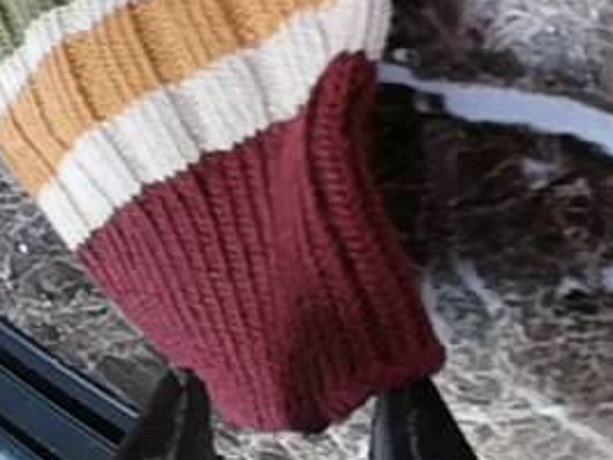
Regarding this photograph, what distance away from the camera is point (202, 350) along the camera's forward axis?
0.113 meters

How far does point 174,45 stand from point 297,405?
0.170ft

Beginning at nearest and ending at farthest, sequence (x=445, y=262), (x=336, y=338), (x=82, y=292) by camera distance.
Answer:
(x=336, y=338)
(x=445, y=262)
(x=82, y=292)

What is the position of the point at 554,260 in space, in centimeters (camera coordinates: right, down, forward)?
(3.6, 0.5, 11.1)

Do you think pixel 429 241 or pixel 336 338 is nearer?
pixel 336 338

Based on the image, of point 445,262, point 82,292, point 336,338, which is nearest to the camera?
point 336,338

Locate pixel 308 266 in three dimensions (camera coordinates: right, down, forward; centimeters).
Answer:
(0.0, 0.4, 9.6)

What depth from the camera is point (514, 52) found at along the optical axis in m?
0.101

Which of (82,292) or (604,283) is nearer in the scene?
(604,283)

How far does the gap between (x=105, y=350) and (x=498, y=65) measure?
0.114 m

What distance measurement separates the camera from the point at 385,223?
0.311 ft

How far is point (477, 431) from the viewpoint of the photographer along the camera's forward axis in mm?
131

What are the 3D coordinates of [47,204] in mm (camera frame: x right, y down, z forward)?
(-43, -4, 127)

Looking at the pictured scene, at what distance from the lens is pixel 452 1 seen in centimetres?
10.3

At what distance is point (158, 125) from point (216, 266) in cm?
2.2

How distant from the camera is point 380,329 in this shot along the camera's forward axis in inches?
3.59

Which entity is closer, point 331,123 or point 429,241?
point 331,123

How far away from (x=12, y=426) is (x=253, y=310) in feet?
0.491

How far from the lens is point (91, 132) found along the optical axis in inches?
4.55

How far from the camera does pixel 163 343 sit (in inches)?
4.72

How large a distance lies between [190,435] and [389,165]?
2.27 inches

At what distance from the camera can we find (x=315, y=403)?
97mm
